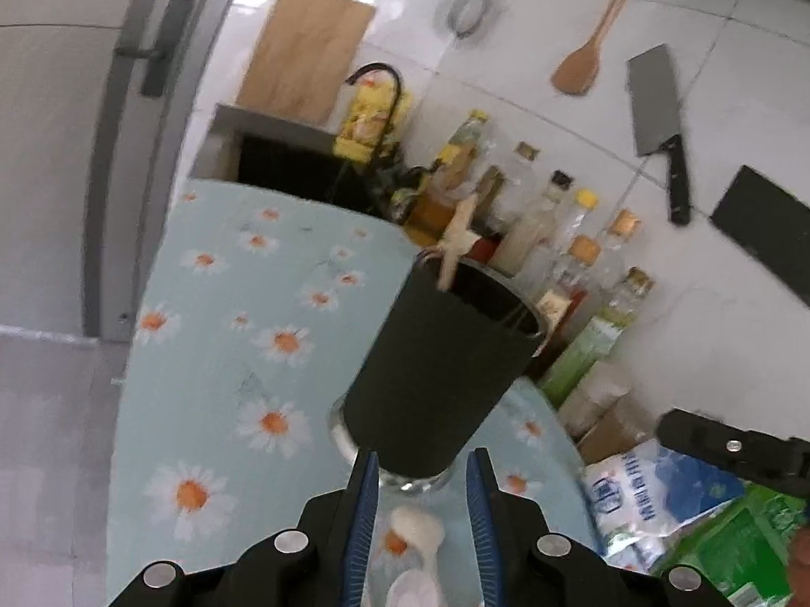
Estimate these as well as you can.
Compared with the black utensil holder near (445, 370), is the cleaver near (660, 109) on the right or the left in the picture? Right.
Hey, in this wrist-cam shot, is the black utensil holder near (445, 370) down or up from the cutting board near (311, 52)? Down.
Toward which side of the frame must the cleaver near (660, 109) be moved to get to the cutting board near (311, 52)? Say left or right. Left.
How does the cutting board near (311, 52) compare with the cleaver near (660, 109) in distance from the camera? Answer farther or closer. Farther.
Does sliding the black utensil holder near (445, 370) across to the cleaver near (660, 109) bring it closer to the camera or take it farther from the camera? Farther.
